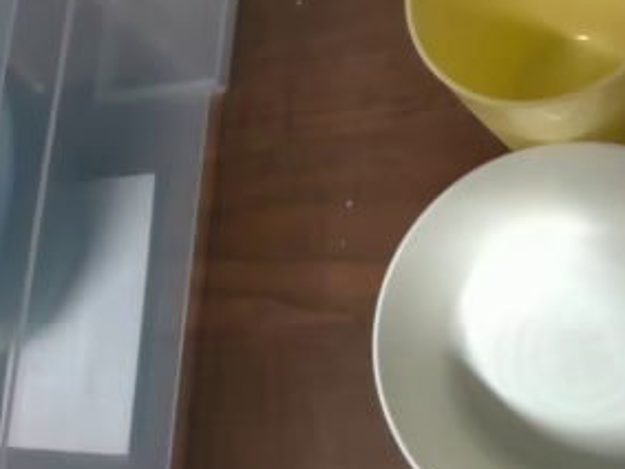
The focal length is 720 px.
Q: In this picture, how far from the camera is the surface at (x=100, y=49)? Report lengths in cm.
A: 36.0 centimeters
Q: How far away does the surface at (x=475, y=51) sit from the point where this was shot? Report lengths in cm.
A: 23.8 centimeters
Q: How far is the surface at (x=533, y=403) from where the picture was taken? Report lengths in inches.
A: 9.4 inches
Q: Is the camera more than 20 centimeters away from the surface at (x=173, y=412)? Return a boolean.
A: true
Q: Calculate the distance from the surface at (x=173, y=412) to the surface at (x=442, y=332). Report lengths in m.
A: 0.123 meters
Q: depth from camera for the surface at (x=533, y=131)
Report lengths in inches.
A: 8.1 inches
